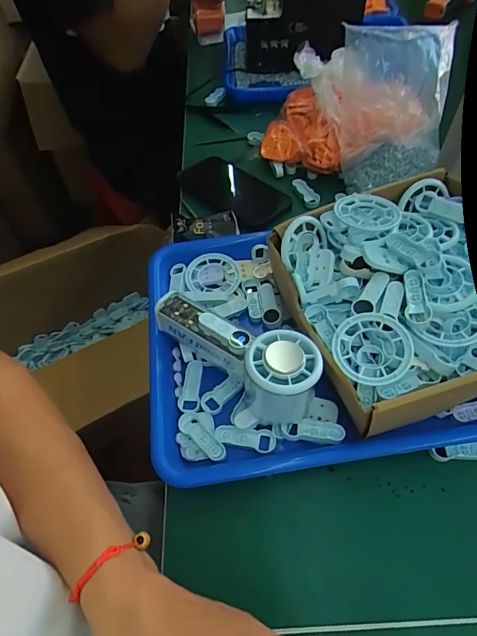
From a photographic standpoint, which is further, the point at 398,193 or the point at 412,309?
the point at 398,193

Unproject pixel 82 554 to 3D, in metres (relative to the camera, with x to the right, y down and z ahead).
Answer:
(-0.095, 0.144, 0.248)

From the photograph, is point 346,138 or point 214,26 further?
point 214,26

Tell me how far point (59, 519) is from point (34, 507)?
0.017 m

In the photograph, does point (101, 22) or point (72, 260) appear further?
point (72, 260)

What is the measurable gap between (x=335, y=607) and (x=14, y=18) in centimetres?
177.4

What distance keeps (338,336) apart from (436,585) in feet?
0.603

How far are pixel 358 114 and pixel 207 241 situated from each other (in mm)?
226

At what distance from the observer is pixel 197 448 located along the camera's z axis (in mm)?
338

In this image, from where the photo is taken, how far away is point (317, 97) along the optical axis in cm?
50.7

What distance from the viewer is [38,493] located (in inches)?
9.84

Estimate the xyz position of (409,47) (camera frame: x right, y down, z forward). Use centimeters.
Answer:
(16.8, -26.5, 39.9)

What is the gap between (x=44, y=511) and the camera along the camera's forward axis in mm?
249

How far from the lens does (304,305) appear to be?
0.342 m

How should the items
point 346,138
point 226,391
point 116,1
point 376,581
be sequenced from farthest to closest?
point 116,1 → point 346,138 → point 226,391 → point 376,581

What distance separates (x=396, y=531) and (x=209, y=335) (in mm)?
206

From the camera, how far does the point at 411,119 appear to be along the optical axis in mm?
459

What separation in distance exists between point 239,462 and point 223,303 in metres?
0.154

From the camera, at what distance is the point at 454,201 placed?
36.9 centimetres

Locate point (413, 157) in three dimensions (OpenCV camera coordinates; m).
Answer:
(0.211, -0.193, 0.490)

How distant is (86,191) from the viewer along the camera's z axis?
135.5 cm

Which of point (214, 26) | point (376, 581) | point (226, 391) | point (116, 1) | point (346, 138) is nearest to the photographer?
point (376, 581)

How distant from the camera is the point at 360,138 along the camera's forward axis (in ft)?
1.536
